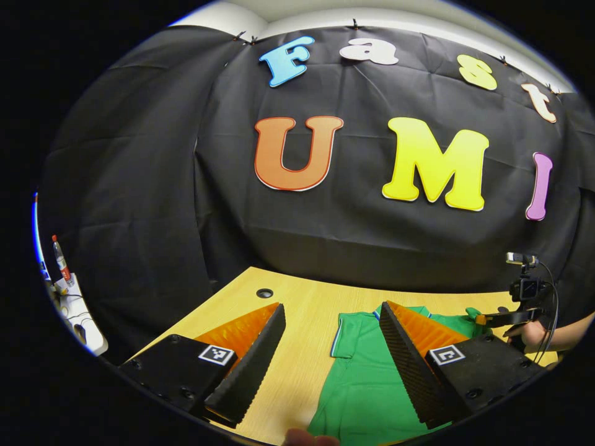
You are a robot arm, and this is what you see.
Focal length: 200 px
- How far back from the lens is the spot at x=388, y=140 in cm? Leave out the unit.
= 49.9
- Check whether the distance from the camera to the spot at x=268, y=112 is below 100 centimetres.
= yes
- What's the camera's distance to the spot at x=484, y=259 in cm? Leave out the unit.
= 42.5
- Which is further into the scene, the spot at x=344, y=257 or the spot at x=199, y=330?
= spot at x=344, y=257
- How far does the spot at x=290, y=266 lie from the point of view of this shot in cm? Leave out the unit.
= 67.6
